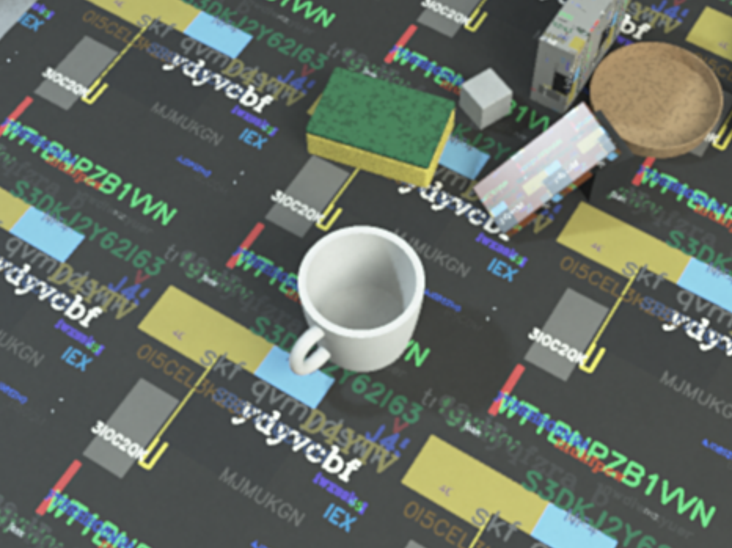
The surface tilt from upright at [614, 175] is 0°.
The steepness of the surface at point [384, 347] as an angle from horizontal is 84°.
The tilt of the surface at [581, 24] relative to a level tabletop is 1°.
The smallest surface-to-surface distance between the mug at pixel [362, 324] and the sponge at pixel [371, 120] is 90 mm.
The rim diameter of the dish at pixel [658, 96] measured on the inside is 104 mm.
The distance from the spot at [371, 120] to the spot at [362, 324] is 169 mm.
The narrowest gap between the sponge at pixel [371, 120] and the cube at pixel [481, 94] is 17 mm.
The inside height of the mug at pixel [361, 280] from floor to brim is 66 mm.
